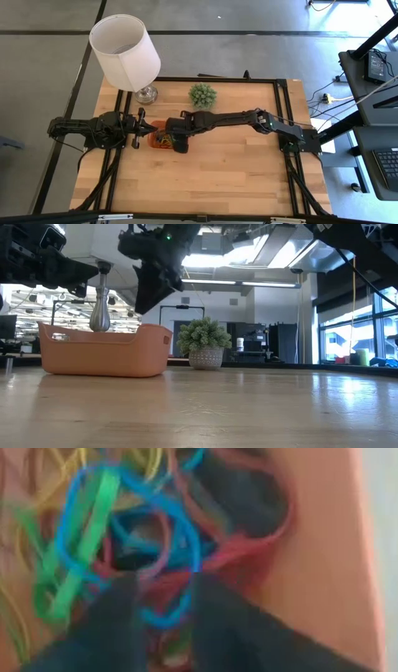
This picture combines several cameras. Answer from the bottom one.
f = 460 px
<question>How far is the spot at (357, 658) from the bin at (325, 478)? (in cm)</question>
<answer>6.0 centimetres</answer>
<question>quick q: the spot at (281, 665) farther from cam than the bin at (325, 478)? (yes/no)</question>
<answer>no</answer>
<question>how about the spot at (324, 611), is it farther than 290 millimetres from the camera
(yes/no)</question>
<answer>no</answer>
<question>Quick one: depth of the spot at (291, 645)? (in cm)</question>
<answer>7.6 centimetres</answer>
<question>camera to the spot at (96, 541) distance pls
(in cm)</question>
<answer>17.9 centimetres</answer>
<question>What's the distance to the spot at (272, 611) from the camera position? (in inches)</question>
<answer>8.2 inches</answer>
